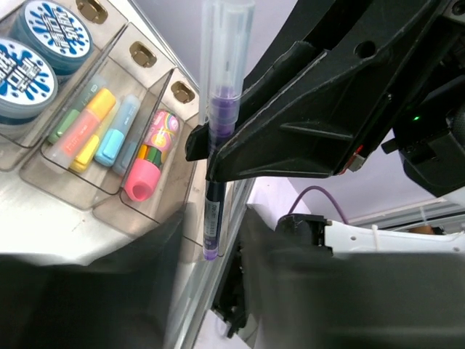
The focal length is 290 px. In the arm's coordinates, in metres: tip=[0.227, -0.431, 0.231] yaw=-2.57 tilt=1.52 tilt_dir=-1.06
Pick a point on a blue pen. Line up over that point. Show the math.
Blue pen: pixel (113, 139)
Going straight down, the gripper lands at: (49, 278)
Error right in the picture ≈ 0.007 m
Error up in the picture ≈ 0.159 m
Picture right, in the arm's axes = (cos(yaw), sin(yaw)) = (cos(-2.57), sin(-2.57)) = (-0.841, -0.541)
Picture up, in the arm's axes = (-sin(yaw), cos(yaw)) = (0.541, -0.841)
Move = error right · picture right + error up · picture up = 0.007 · (-0.841, -0.541) + 0.159 · (0.541, -0.841) = (0.080, -0.138) m
Goal = tip + move = (0.227, -0.431) + (0.080, -0.138) = (0.307, -0.569) m
Distance to move = √(0.080² + (-0.138)²) = 0.160 m
Lined up to begin with (within 0.02 m)? 0.160 ≥ 0.02, so no
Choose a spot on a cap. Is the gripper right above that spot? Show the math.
Cap: pixel (144, 174)
Going straight down, the gripper lands at: (49, 278)
Error right in the picture ≈ 0.046 m
Error up in the picture ≈ 0.119 m
Picture right, in the arm's axes = (cos(yaw), sin(yaw)) = (cos(-2.57), sin(-2.57)) = (-0.841, -0.541)
Picture up, in the arm's axes = (-sin(yaw), cos(yaw)) = (0.541, -0.841)
Move = error right · picture right + error up · picture up = 0.046 · (-0.841, -0.541) + 0.119 · (0.541, -0.841) = (0.026, -0.125) m
Goal = tip + move = (0.227, -0.431) + (0.026, -0.125) = (0.253, -0.556) m
Distance to move = √(0.026² + (-0.125)²) = 0.128 m
Lined up (within 0.02 m)? 0.128 ≥ 0.02, so no
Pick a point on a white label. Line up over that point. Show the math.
White label: pixel (26, 76)
Going straight down, the gripper lands at: (49, 278)
Error right in the picture ≈ -0.095 m
Error up in the picture ≈ 0.129 m
Picture right, in the arm's axes = (cos(yaw), sin(yaw)) = (cos(-2.57), sin(-2.57)) = (-0.841, -0.541)
Picture up, in the arm's axes = (-sin(yaw), cos(yaw)) = (0.541, -0.841)
Move = error right · picture right + error up · picture up = -0.095 · (-0.841, -0.541) + 0.129 · (0.541, -0.841) = (0.150, -0.057) m
Goal = tip + move = (0.227, -0.431) + (0.150, -0.057) = (0.377, -0.488) m
Distance to move = √(0.150² + (-0.057)²) = 0.160 m
Lined up to begin with (within 0.02 m)? 0.160 ≥ 0.02, so no
